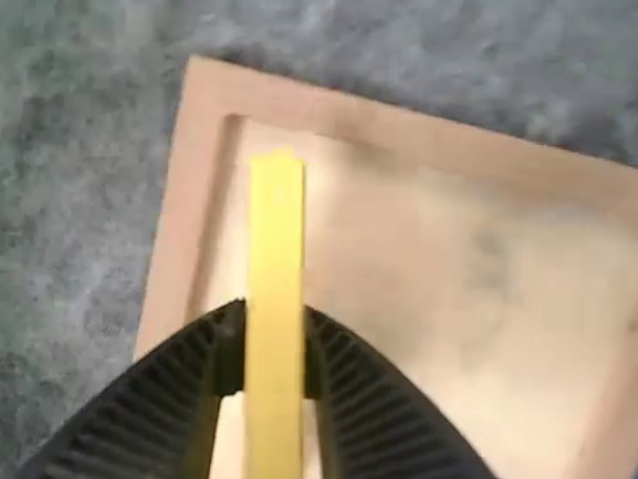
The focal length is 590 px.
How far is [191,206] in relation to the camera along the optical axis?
13.5 centimetres

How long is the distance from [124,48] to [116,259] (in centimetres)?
5.1

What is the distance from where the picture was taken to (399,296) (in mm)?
148

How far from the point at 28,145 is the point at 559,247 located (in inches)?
5.08

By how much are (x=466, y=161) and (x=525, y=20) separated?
1.30 inches

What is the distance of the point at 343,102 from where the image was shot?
134 mm

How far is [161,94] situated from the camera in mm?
137

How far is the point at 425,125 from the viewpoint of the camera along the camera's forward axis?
138 mm

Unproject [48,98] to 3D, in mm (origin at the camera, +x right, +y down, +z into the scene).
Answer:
(-64, -34, 138)

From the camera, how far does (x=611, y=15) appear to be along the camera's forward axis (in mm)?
132

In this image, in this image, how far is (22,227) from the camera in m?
0.147

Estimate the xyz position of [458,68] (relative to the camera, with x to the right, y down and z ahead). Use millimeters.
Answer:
(32, -39, 135)

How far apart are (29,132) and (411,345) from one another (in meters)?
0.108

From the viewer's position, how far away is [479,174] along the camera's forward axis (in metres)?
0.139

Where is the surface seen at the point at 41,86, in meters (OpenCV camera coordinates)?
(-0.066, -0.036, 0.137)

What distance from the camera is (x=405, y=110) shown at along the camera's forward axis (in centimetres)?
13.5

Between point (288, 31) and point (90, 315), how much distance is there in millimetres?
88

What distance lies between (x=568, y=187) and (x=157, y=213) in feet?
0.324
